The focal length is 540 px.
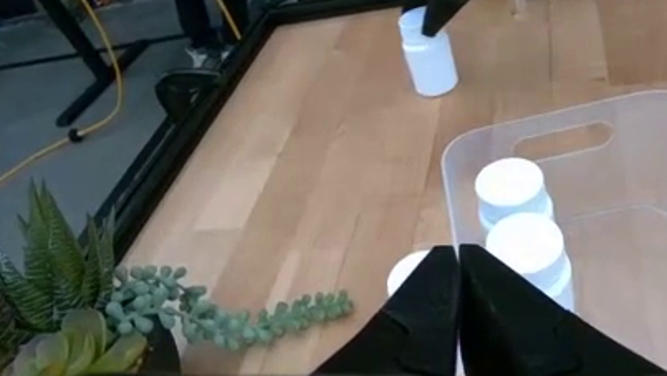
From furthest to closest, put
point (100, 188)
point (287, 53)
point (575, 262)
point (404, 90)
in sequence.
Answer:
point (100, 188) → point (287, 53) → point (404, 90) → point (575, 262)

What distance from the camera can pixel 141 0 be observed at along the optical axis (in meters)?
3.721

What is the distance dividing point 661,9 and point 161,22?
322.9 centimetres

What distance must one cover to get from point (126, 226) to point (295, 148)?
0.152m

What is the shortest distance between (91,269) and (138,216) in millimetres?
168

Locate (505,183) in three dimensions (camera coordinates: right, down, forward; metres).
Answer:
(0.090, -0.003, 0.271)

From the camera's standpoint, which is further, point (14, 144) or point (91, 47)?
point (91, 47)

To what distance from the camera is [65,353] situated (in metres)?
0.281

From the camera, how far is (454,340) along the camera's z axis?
0.222ft

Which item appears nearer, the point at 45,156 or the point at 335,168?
the point at 335,168

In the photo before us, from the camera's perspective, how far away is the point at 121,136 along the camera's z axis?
2391 millimetres

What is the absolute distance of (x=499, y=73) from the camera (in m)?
0.470

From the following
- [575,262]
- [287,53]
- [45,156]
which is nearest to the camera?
[575,262]

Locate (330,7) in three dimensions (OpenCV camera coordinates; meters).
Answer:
(-0.002, -0.223, 0.664)

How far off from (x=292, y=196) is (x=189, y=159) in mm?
141

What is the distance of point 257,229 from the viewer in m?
0.424

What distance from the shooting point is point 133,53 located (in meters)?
3.027

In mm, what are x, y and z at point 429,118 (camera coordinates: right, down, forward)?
(84, -60, 457)

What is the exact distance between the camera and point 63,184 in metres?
2.251

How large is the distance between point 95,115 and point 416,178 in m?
2.541

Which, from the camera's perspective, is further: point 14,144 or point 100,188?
point 14,144

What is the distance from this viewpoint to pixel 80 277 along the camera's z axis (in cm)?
30.5

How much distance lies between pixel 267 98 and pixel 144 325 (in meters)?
0.315
